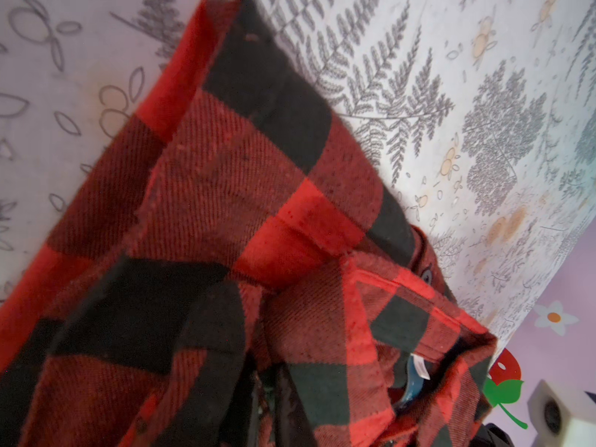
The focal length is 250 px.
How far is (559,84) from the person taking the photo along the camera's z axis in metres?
0.21

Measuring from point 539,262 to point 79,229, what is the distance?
0.55 m

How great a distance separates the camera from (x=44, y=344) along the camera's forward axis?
2.53 inches

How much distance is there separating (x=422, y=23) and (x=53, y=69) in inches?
5.38

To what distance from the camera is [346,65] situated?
0.10m

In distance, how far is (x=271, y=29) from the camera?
82 mm

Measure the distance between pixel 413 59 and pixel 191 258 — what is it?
12.6cm

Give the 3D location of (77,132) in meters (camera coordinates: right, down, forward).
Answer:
(-0.060, -0.023, 0.062)

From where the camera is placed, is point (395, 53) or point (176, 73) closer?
point (176, 73)

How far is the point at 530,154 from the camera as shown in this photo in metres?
0.24

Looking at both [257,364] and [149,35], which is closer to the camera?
[149,35]

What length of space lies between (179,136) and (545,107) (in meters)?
0.27

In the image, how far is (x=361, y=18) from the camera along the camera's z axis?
10.0 cm

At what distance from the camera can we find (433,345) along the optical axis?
14.9cm

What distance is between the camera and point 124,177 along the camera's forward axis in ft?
0.22

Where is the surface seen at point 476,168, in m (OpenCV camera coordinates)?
(0.126, -0.036, 0.196)

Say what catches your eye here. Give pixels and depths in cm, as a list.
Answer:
- shirt [230,193]: 7.6 cm

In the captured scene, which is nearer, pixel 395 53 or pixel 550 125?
pixel 395 53
